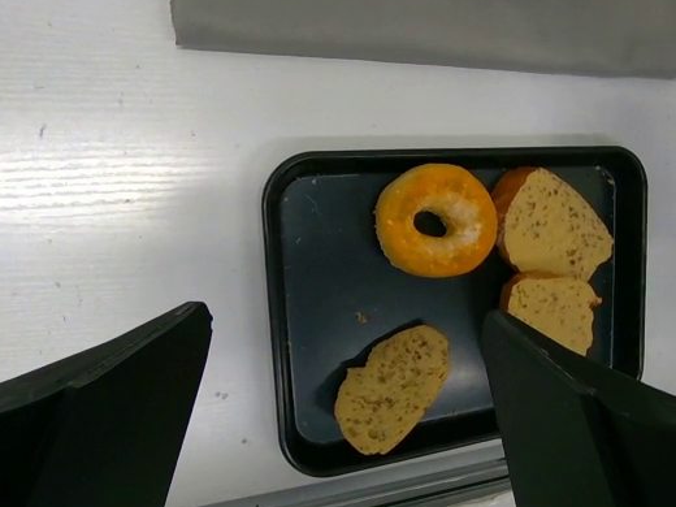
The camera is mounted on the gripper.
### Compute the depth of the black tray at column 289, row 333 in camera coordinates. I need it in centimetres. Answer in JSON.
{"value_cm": 38.2}

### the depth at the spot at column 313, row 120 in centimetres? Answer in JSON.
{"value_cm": 37.2}

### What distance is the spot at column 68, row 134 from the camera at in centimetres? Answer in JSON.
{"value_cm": 33.0}

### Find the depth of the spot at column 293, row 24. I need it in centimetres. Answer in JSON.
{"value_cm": 35.3}

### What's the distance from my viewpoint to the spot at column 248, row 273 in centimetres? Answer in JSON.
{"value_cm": 37.1}

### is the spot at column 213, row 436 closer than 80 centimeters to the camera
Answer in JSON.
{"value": true}

